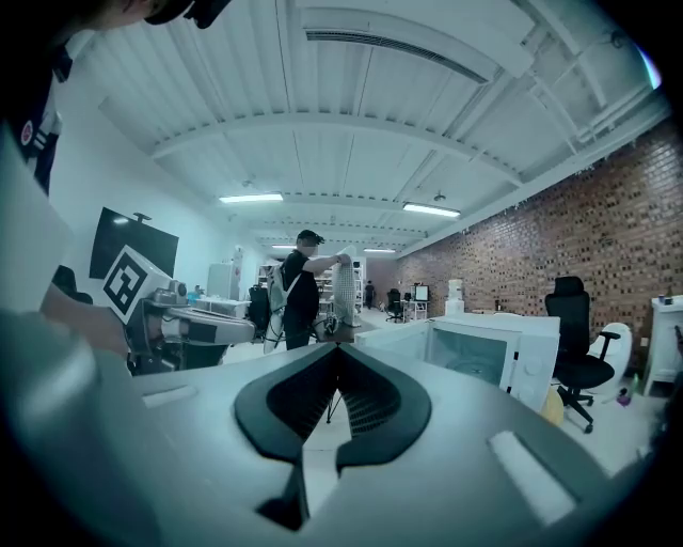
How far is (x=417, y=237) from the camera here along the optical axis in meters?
4.640

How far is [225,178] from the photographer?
92.34 inches

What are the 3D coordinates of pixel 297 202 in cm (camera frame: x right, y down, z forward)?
(-90.3, -135.0, 306.5)

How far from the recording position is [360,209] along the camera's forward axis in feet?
11.980

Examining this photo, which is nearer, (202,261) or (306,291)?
(306,291)

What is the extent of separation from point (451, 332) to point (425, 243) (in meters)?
4.671

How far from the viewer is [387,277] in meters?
5.469

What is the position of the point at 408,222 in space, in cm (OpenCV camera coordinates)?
(180.3, -126.8, 412.9)

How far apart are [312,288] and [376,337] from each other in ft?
3.667

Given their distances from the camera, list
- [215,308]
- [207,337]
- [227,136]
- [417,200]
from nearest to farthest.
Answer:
[207,337] → [227,136] → [215,308] → [417,200]

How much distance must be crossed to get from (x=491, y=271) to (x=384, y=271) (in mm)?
3353

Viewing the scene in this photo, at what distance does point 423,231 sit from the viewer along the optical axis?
4625 millimetres

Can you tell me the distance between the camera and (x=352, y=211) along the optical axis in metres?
3.725

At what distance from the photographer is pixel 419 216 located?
12.208 ft

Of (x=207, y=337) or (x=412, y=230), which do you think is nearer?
(x=207, y=337)

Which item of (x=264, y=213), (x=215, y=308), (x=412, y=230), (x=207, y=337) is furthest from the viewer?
(x=412, y=230)

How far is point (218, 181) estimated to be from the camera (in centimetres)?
236.2

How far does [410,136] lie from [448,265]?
327.1cm

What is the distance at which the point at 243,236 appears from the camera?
13.848 feet

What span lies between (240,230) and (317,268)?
12.848ft

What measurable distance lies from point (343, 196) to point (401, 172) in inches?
48.78

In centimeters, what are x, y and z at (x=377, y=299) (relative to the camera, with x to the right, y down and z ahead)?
(122.6, 105.5, 547.9)

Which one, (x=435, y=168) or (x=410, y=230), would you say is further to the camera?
(x=410, y=230)
